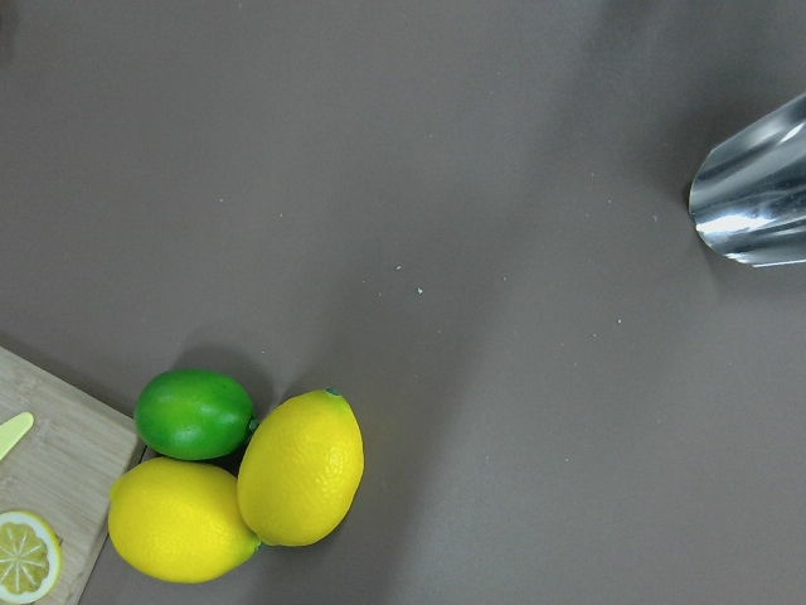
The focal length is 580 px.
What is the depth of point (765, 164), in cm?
31.8
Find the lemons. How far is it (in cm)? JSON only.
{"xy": [301, 468], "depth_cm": 31.1}
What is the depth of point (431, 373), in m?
0.355
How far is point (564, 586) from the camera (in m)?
0.343
